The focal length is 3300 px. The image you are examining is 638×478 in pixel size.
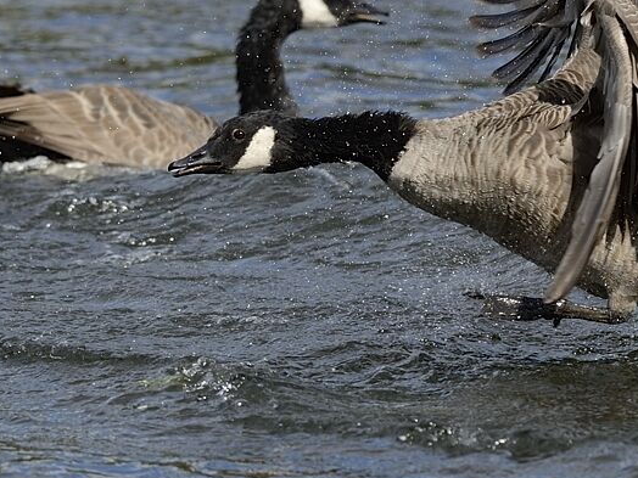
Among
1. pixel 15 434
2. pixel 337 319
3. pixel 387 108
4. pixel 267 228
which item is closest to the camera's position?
pixel 15 434

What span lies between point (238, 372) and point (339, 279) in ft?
8.67

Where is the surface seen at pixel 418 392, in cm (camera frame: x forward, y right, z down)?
(1211, 36, 56)

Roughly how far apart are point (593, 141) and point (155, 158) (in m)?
6.35

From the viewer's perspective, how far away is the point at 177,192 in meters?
17.7

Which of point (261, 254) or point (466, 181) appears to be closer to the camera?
point (466, 181)

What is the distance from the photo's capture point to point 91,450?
1104 centimetres

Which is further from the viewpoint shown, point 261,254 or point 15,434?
point 261,254

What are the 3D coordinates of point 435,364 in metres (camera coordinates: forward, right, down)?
(12.77, 0.45, 0.49)

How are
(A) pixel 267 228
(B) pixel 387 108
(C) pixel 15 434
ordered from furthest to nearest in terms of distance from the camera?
(B) pixel 387 108, (A) pixel 267 228, (C) pixel 15 434

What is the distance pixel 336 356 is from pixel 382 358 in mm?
180

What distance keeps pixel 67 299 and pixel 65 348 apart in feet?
4.73

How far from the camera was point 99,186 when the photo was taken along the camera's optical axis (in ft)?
59.5

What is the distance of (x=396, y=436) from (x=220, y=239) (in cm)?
532

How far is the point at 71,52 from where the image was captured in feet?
76.0

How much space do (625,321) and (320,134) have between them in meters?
1.49

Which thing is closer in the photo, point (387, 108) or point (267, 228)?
point (267, 228)

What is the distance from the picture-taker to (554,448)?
420 inches

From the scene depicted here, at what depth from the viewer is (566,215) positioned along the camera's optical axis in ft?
40.8

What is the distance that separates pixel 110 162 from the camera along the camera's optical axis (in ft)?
61.0

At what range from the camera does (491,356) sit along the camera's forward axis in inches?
511

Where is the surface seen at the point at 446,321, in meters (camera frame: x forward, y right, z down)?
(13.78, 0.53, 0.35)

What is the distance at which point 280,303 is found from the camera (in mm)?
14242
